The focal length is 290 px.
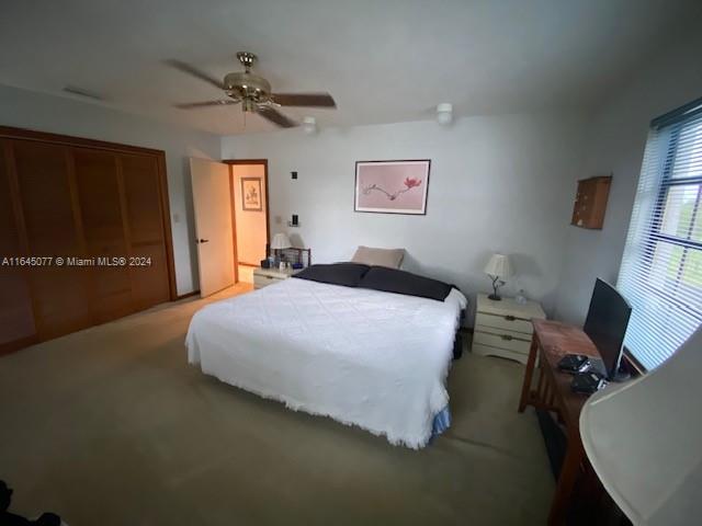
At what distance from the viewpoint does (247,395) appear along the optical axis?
2174 millimetres

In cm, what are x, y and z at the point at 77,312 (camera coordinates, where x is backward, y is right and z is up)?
(-303, -290, -53)

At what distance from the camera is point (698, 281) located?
1237 millimetres

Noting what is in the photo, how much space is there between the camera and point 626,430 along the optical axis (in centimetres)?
41

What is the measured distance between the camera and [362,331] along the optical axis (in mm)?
1997

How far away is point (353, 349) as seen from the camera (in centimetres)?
178

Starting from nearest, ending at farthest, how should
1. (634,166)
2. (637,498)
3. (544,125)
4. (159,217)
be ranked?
(637,498)
(634,166)
(544,125)
(159,217)

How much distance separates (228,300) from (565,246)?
326cm

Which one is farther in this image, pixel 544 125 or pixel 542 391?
pixel 544 125

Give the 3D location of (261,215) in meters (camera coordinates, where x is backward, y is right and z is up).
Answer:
(-5.76, -1.80, 0.96)

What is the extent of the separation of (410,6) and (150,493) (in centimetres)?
271

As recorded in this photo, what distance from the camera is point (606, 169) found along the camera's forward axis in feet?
7.07

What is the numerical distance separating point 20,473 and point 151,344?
4.50 feet

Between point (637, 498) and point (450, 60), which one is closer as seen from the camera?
point (637, 498)

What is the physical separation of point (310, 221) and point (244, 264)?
2796mm

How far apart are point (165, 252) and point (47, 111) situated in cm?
173

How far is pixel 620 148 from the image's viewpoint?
199 cm

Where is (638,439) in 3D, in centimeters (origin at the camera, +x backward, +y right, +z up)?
(-39, 40, -24)

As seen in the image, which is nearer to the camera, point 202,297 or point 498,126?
point 498,126

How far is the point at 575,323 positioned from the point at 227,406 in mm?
2792

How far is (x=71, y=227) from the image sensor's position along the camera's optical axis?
2873mm

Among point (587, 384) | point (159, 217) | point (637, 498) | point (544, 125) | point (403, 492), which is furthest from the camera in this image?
point (159, 217)

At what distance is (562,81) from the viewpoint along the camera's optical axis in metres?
2.07
